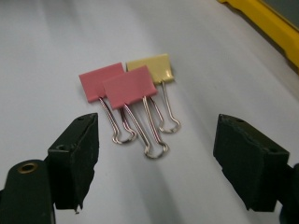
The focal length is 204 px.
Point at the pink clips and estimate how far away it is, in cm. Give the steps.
Position in the image: (118, 84)
Edge pixels: (124, 75), (158, 158)
Span in the image = √((158 − 124)² + (158 − 75)²) = 90 px
Real span ≈ 7.7 cm
Depth = focal length × real span / span in the image = 204 × 7.7 / 90 = 17.5 cm
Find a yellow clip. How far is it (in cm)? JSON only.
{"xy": [155, 67], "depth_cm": 19.5}
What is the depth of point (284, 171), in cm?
6.8
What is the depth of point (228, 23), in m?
0.248
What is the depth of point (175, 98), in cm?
19.6
